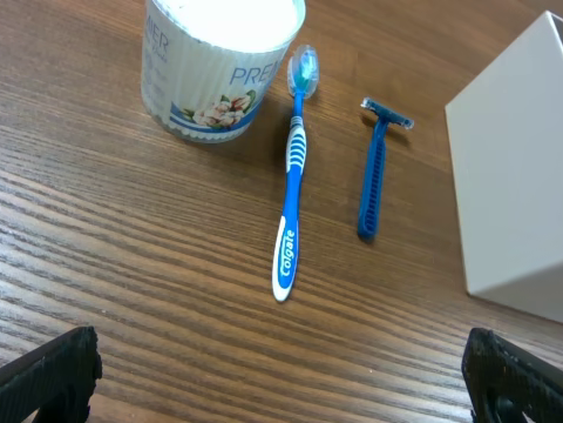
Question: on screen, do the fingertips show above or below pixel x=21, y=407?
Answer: Above

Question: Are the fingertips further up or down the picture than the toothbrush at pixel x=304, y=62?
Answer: Down

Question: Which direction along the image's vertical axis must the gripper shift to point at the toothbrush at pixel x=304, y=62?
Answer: Up

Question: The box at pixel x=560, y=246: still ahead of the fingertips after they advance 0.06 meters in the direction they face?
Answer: Yes

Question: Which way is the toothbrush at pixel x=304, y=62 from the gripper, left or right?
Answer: Right

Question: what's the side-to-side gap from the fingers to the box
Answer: 0.151 meters right

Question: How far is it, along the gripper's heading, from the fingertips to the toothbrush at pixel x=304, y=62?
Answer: 0.221 meters

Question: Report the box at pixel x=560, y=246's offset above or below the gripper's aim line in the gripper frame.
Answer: 0.034 meters down

